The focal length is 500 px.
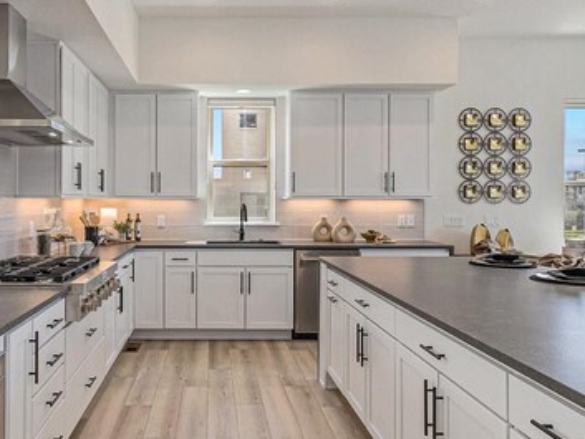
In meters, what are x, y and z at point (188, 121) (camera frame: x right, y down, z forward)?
(-1.07, -0.99, 4.91)

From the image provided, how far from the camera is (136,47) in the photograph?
4367 millimetres

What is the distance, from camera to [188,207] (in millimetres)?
5273

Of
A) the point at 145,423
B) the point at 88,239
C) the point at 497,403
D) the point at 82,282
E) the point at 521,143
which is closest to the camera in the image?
the point at 497,403

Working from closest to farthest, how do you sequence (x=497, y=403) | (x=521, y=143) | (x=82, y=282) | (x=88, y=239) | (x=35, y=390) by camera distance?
1. (x=497, y=403)
2. (x=35, y=390)
3. (x=82, y=282)
4. (x=88, y=239)
5. (x=521, y=143)

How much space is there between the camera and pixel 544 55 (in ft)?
18.5

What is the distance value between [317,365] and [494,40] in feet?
12.9

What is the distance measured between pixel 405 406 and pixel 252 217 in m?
3.57

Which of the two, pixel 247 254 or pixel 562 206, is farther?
pixel 562 206

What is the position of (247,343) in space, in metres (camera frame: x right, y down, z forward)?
(-0.44, 1.16, 4.66)

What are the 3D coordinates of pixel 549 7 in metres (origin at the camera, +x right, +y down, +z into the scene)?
(2.22, -1.88, 4.72)

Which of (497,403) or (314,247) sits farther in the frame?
(314,247)

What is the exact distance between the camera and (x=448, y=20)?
15.8 ft

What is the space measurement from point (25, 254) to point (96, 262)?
2.19 ft

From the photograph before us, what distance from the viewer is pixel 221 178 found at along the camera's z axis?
5.45 meters

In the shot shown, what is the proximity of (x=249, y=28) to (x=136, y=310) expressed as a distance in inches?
112

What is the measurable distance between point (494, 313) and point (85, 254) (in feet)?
8.49

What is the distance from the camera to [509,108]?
5.61 metres

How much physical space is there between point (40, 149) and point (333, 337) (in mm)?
2368

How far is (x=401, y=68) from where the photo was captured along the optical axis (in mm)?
4789

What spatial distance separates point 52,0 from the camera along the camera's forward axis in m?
2.54

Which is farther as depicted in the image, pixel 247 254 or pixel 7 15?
pixel 247 254

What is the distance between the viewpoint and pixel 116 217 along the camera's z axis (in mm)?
5123
